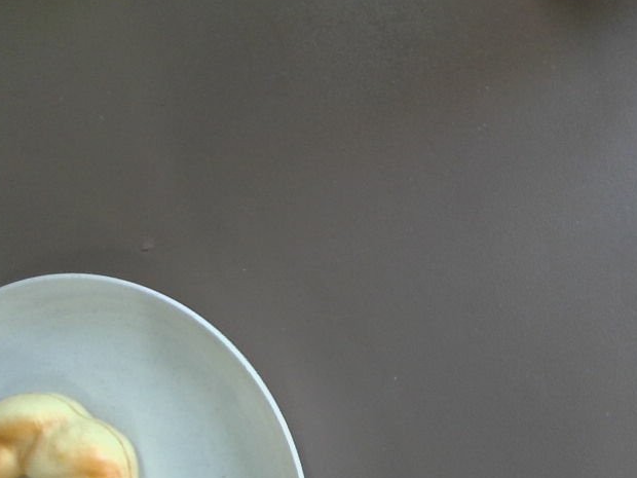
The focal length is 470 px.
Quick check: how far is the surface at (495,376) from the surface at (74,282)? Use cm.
18.1 centimetres.
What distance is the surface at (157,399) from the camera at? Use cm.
20.9 centimetres.
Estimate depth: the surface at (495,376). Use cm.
19.5 centimetres.
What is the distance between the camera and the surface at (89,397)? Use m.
0.214 metres.
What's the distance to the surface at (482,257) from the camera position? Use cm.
19.9 centimetres.
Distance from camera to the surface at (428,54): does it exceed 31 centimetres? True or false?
False.
